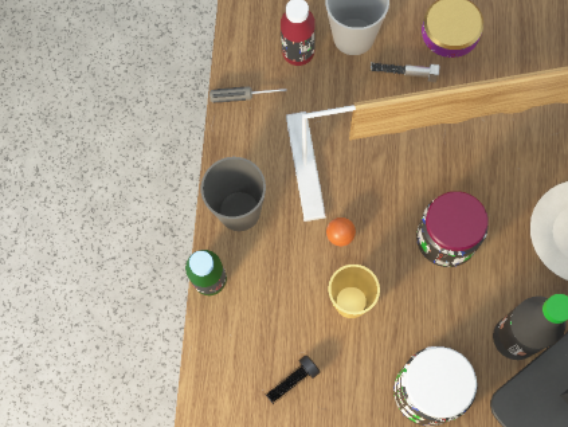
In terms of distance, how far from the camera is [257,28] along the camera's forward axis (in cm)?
138.6

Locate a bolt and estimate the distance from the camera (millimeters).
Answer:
(294, 379), 1221 millimeters

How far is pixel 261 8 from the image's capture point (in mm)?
1395

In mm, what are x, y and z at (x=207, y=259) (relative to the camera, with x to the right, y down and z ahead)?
(-99, 60, 1186)

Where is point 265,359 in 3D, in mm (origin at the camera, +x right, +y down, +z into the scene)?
(-26, 197, 1252)

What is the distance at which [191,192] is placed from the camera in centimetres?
201.6

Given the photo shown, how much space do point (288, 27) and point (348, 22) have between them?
0.471 feet

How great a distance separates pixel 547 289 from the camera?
49.87 inches

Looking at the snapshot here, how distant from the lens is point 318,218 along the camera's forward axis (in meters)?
1.296

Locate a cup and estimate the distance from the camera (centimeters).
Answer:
(356,10), 136.1 centimeters

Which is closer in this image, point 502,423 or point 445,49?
point 502,423

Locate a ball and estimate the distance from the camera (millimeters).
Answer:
(340, 231), 1256 millimeters

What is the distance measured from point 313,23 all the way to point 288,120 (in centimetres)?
14.3

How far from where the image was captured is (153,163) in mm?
2037

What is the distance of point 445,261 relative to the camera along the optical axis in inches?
48.88

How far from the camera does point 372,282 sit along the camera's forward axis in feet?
3.946

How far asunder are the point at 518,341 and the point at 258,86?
20.49 inches

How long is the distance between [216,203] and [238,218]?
0.100 metres
